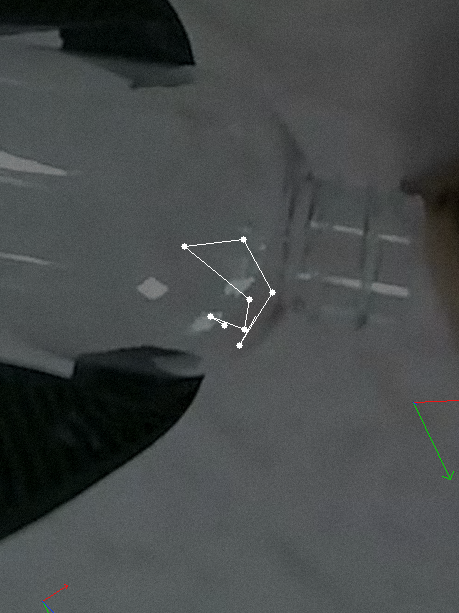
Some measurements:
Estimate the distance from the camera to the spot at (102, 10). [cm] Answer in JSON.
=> {"value_cm": 11.6}
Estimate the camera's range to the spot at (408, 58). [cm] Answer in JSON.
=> {"value_cm": 24.0}
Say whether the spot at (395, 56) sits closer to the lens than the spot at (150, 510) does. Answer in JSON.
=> {"value": true}
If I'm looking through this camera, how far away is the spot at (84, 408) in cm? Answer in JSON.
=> {"value_cm": 12.0}
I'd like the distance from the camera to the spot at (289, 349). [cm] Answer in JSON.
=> {"value_cm": 26.4}
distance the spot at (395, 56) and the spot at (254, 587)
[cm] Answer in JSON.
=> {"value_cm": 17.6}
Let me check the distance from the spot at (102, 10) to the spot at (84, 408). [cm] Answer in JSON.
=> {"value_cm": 5.6}
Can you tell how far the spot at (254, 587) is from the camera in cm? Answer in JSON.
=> {"value_cm": 28.5}
